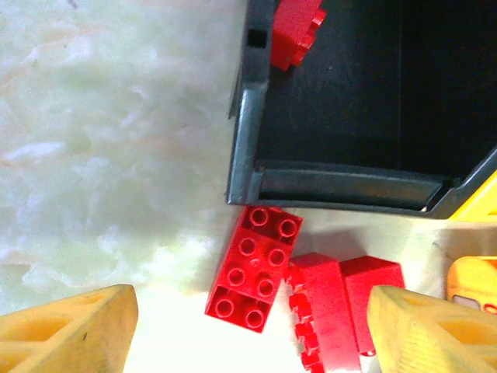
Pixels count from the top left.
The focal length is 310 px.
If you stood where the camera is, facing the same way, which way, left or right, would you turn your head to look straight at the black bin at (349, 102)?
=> right
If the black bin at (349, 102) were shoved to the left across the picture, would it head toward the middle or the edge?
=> the middle
